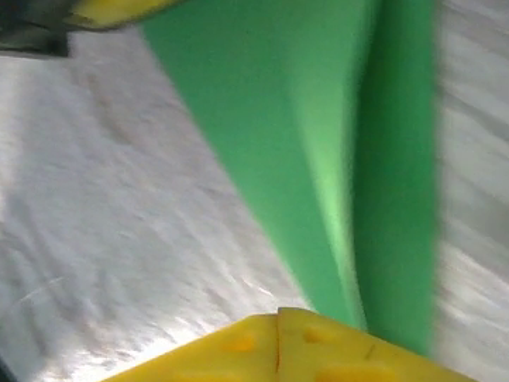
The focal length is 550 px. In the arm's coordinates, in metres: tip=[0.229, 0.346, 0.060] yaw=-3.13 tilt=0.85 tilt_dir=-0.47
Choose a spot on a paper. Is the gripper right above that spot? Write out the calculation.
Paper: at (341, 74)
Going straight down, the gripper lands at: (411, 274)
Offset right in the picture ≈ -0.017 m
Offset up in the picture ≈ 0.045 m
Picture right, in the arm's axes = (cos(yaw), sin(yaw)) = (cos(-3.13), sin(-3.13)) = (-1.000, -0.012)
Picture up, in the arm's axes = (-sin(yaw), cos(yaw)) = (0.012, -1.000)
Move = offset right × picture right + offset up × picture up = -0.017 × (-1.000, -0.012) + 0.045 × (0.012, -1.000) = (0.018, -0.045) m
New position = tip + move = (0.229, 0.346) + (0.018, -0.045) = (0.247, 0.301) m
Length of the move = √(0.018² + (-0.045)²) = 0.048 m
Lined up (within 0.02 m)? 0.048 ≥ 0.02, so no
